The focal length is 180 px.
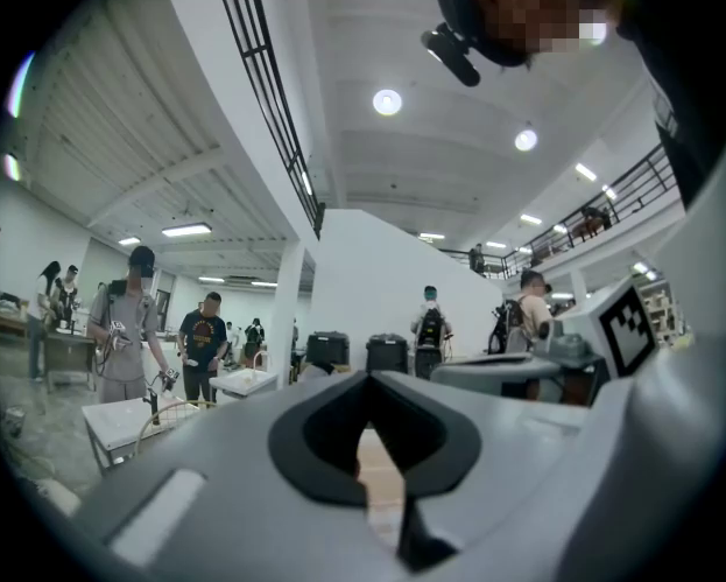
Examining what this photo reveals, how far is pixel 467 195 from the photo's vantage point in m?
5.602

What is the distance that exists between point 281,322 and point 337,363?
3.012 ft

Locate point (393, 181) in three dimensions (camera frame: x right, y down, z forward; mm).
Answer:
(1080, -3893, 5542)

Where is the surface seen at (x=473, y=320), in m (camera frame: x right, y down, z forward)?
(2.255, 0.607, 3.211)

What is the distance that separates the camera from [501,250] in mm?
8264

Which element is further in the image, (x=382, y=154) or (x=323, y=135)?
(x=382, y=154)

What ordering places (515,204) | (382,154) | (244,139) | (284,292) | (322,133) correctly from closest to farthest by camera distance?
(244,139) → (284,292) → (322,133) → (382,154) → (515,204)

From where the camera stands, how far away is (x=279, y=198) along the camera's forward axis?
1.670 metres

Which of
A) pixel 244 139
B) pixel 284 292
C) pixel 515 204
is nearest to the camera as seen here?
pixel 244 139

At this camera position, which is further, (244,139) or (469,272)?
(469,272)

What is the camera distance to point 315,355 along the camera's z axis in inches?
88.28

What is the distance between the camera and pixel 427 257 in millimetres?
3489

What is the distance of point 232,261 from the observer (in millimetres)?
4001

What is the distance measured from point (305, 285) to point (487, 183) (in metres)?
7.346

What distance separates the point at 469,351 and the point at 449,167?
5.520 meters

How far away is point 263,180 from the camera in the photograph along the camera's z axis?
4.328 feet

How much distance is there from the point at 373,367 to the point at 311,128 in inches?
187.53

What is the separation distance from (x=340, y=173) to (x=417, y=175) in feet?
8.534

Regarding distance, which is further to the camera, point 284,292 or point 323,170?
point 323,170

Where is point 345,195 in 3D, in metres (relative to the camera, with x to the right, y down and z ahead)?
(-0.665, -3.634, 6.112)

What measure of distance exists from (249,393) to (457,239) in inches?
397.05

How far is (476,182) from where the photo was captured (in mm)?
4968

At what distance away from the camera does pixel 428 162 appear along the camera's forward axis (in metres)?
4.613
